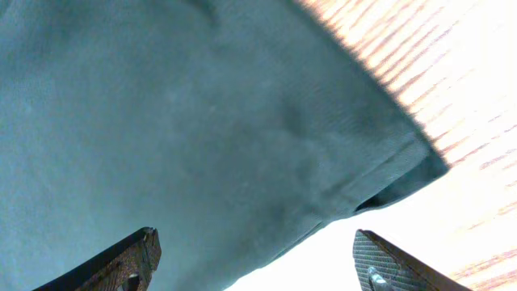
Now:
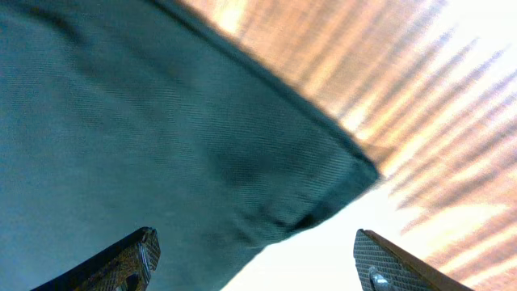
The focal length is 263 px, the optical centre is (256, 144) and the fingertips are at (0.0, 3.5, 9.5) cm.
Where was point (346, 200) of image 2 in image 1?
[411, 188]
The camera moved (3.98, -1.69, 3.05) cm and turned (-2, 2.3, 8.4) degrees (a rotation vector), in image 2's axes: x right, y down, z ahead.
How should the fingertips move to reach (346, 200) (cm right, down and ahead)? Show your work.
Match in image 1: (411, 188)
Lens distortion: small
Corrected for the turn = (411, 188) rotated by (2, -2.3, -8.4) degrees = (401, 156)
Disparity in x = 401 - 346 = 55 px
Pixels from centre = 401 - 256 = 145 px
Depth = (focal length * move right - pixels from centre * move ahead) / disparity = (263 * 3.98 - 145 * 3.05) / 55 = (1046.74 - 442.25) / 55 = 604.49 / 55 = 11.0 cm
Right of the camera = (x - centre x) * depth / focal length = (346 - 256) * 11.0 / 263 = 3.8 cm
Down from the camera = (y - centre y) * depth / focal length = (200 - 144) * 11.0 / 263 = 2.3 cm
Offset = (right, down, depth) - fingertips = (3.8, 2.3, 11.0) - (0.0, 3.5, 9.5) = (3.8, -1.2, 1.5) cm
Would the fingertips close on that exact spot? no
